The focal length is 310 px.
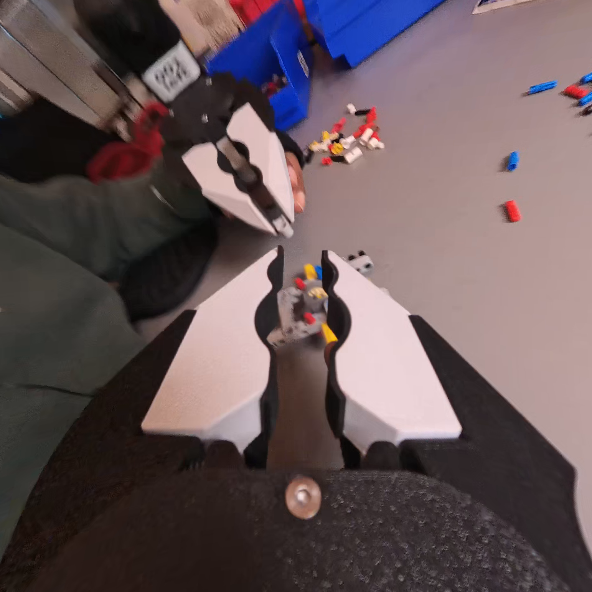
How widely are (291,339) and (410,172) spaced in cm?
17.1

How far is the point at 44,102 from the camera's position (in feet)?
3.486

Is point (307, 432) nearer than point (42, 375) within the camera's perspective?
Yes

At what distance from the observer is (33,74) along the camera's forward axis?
4.449m

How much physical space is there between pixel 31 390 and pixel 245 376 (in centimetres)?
24.5

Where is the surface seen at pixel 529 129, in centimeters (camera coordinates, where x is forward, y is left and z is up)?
(20.5, -16.4, 11.7)

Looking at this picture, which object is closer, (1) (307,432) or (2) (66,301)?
(1) (307,432)

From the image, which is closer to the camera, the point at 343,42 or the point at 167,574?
the point at 167,574

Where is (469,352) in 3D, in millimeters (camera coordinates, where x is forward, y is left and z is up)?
(157, -89, -28)

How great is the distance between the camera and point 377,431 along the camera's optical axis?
68 mm

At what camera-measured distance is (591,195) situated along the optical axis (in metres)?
0.161

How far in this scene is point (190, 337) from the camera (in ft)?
0.285

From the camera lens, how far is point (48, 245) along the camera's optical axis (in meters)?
0.345

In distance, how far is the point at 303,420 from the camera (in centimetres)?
18.9

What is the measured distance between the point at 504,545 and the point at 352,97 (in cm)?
45.4

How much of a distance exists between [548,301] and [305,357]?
0.139 meters

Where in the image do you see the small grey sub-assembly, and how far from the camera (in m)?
(302, 310), 0.211 m

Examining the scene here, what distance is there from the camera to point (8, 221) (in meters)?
0.312
